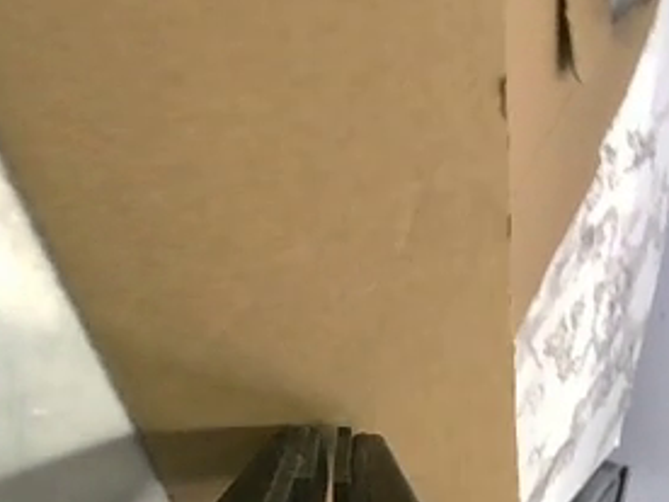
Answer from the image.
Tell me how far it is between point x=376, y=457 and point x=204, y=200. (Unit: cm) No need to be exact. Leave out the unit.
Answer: 4
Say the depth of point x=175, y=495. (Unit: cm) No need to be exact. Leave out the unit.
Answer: 15
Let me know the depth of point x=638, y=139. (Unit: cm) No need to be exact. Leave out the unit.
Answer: 47
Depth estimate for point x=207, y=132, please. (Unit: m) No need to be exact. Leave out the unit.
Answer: 0.11
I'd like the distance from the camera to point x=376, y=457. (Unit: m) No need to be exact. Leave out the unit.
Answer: 0.12
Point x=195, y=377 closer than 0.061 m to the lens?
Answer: no
